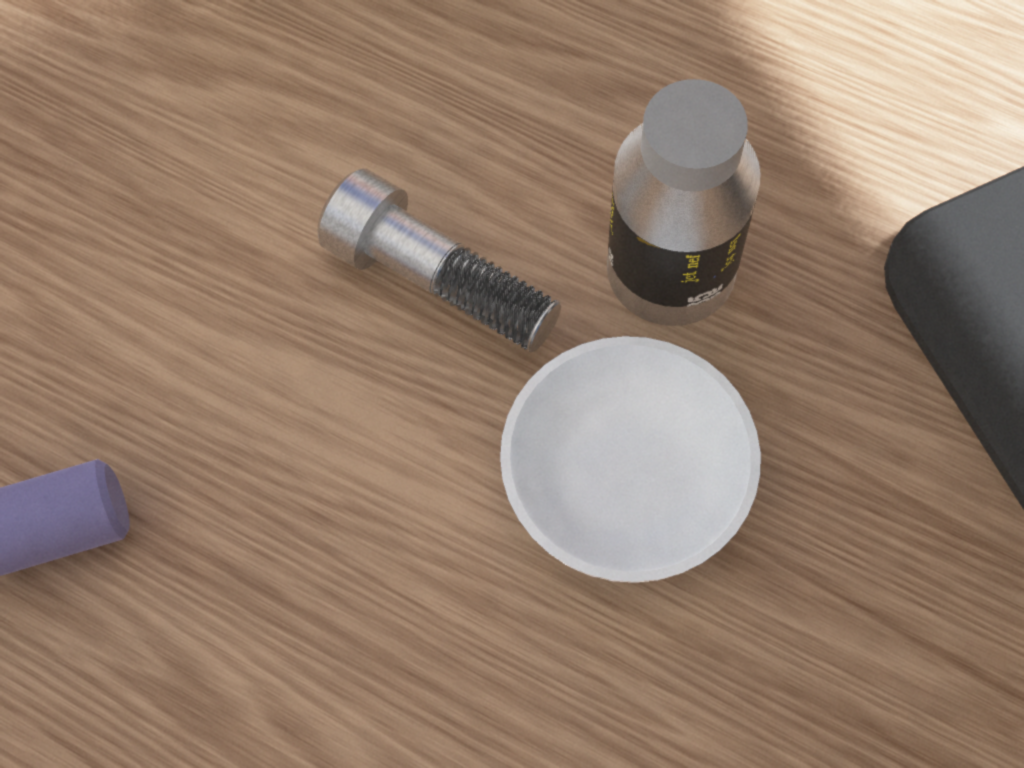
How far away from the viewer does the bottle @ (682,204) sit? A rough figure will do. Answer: About 44 cm
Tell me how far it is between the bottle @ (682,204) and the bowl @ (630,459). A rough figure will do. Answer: About 9 cm
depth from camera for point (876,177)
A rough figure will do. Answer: About 52 cm
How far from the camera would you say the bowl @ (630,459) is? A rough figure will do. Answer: About 48 cm
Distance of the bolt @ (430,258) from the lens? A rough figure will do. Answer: About 49 cm
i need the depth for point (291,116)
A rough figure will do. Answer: About 54 cm
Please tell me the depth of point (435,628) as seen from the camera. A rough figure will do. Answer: About 47 cm
